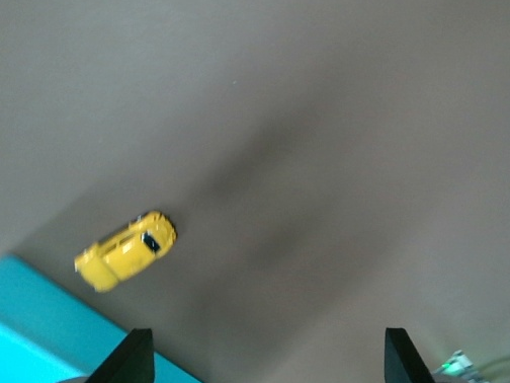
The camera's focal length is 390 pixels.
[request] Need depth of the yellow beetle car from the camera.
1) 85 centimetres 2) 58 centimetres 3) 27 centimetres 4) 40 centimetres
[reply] 4) 40 centimetres
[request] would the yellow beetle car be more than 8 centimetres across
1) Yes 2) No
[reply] 2) No
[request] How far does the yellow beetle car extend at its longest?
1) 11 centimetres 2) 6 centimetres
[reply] 1) 11 centimetres
